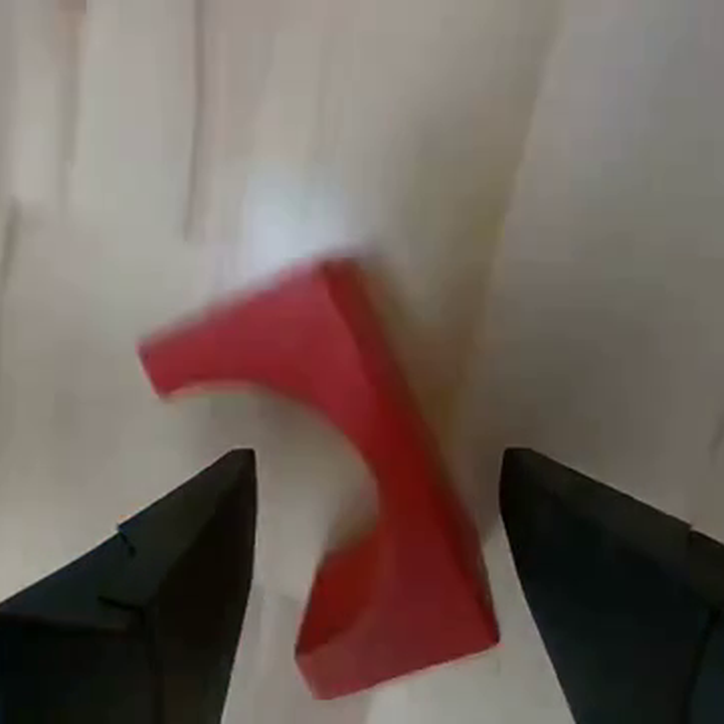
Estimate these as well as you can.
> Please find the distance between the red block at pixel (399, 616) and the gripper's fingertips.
Around 2.5 centimeters, I'd say.
